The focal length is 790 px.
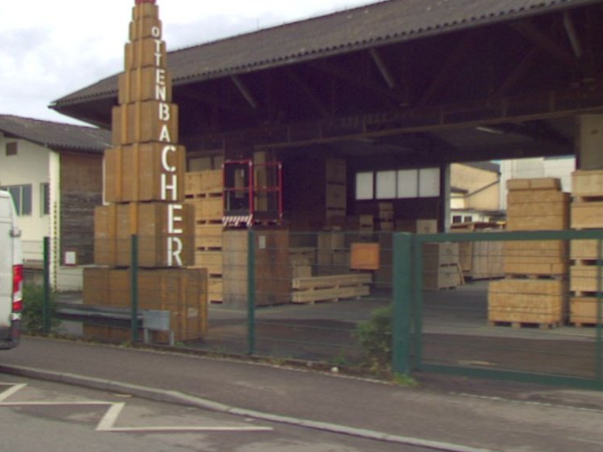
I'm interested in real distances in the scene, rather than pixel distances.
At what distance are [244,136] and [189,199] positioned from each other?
28.7ft

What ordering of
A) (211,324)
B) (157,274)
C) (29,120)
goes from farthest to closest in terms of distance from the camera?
1. (29,120)
2. (157,274)
3. (211,324)

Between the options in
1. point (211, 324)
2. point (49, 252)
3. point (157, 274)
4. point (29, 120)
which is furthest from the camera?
point (29, 120)

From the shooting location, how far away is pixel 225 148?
22.6 m

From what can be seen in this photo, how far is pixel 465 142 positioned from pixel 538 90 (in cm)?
1187

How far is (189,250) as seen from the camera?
13.6 meters

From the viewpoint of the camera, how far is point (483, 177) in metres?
48.0

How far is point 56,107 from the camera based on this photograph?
856 inches

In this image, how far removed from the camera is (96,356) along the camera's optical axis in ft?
36.5

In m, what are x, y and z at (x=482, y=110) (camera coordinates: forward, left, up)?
(17.61, -3.94, 2.46)

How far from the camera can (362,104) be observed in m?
20.0

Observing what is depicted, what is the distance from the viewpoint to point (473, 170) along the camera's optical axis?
159 ft

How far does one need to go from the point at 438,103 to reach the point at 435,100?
11 centimetres

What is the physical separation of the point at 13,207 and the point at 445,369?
19.9ft

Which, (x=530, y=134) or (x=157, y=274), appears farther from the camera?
(x=530, y=134)

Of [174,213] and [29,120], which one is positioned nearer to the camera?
[174,213]

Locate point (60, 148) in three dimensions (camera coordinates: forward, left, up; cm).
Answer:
(2642, 812, 253)

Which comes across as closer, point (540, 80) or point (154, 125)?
point (154, 125)

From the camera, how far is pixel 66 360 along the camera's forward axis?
1080cm

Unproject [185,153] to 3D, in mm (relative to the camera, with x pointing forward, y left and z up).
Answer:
(13809, 2032, 1223)

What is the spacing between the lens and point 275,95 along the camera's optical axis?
71.0 ft

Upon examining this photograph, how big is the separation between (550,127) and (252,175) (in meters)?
10.9

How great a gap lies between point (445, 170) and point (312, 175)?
490 cm
